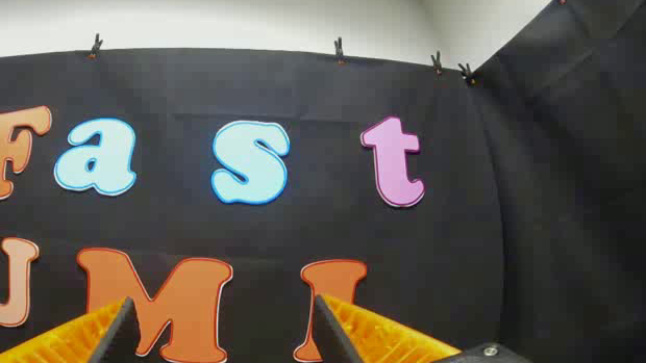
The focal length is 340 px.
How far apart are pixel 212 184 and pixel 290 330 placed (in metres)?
0.397

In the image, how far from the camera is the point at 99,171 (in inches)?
26.10

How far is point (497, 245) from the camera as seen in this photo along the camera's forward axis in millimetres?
838

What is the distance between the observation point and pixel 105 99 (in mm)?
742

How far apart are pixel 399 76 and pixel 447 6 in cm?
212.6

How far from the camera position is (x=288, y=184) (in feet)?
2.471

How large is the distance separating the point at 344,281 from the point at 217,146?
447mm

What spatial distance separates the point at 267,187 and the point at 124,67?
57.4 centimetres

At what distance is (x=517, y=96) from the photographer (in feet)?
2.901

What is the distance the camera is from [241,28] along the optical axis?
1959 mm

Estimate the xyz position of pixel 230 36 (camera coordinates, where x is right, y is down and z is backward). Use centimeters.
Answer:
(-53.3, -104.4, -190.7)

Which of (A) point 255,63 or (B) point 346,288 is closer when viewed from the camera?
(B) point 346,288

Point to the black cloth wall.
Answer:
(529, 209)

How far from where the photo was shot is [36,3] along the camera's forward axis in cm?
144.1

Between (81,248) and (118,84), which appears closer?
(81,248)

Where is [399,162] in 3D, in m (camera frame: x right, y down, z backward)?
(0.196, -0.051, -0.852)

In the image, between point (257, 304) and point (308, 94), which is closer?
point (257, 304)

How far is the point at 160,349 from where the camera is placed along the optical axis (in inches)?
21.95
